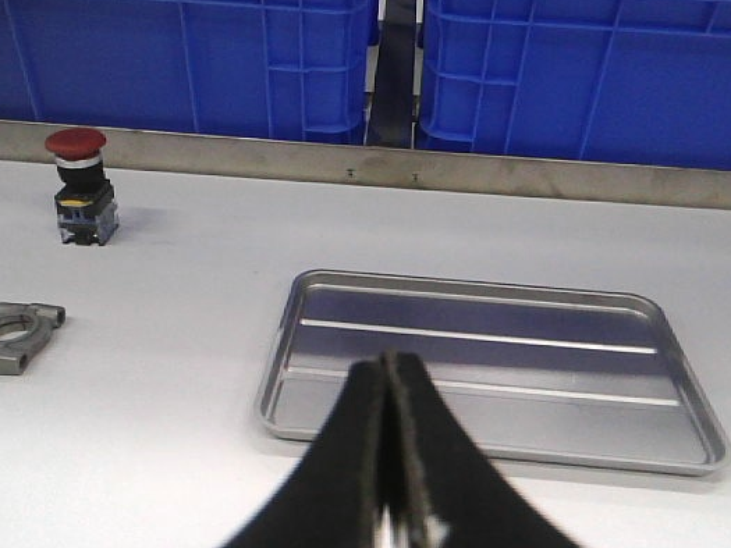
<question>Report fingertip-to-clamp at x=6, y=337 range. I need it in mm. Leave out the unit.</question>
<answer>345</answer>
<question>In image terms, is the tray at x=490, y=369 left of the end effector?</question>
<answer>no</answer>
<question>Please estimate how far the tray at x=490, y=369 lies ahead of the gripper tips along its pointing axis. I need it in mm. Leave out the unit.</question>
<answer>230</answer>
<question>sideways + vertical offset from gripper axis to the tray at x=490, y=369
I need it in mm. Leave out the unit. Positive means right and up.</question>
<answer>(62, -140)</answer>
